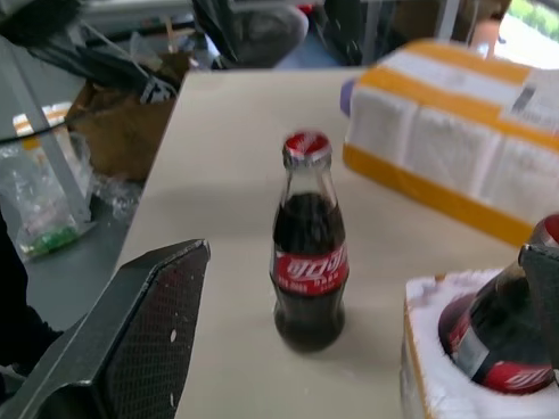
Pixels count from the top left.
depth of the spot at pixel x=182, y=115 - 62 centimetres.
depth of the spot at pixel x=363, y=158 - 48 centimetres.
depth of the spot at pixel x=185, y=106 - 64 centimetres.
